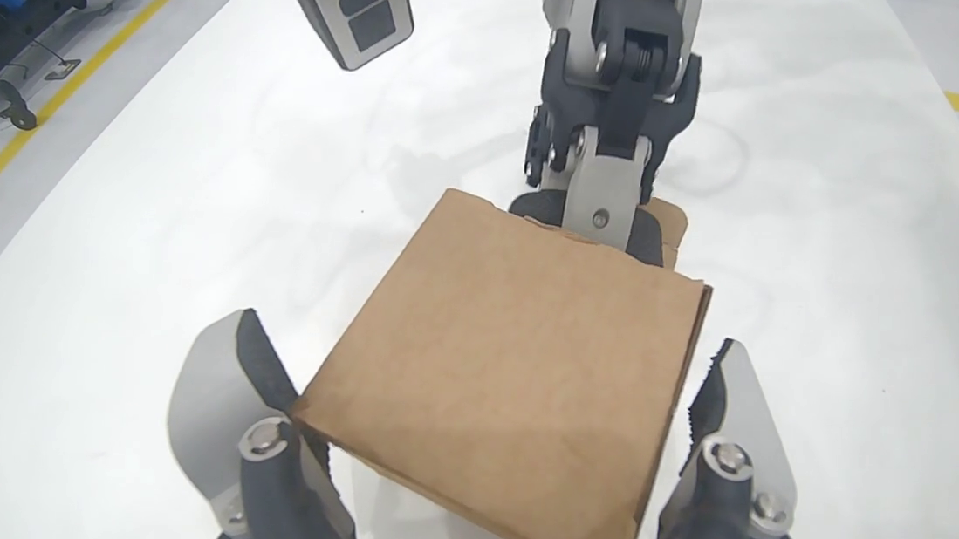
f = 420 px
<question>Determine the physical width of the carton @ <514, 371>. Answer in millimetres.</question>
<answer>The carton @ <514, 371>: about 82 millimetres.</answer>
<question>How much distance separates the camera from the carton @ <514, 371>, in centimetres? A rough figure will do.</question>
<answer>Roughly 10 centimetres.</answer>
